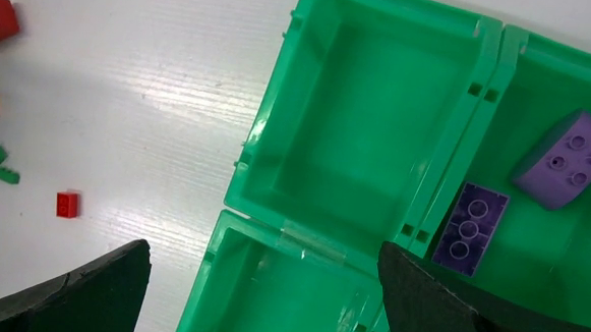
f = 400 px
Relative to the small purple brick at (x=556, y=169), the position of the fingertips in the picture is lower.
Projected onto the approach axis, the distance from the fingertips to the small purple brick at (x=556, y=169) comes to 0.095 m.
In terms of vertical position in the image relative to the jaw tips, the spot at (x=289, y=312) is further down.
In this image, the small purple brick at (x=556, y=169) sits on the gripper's right.
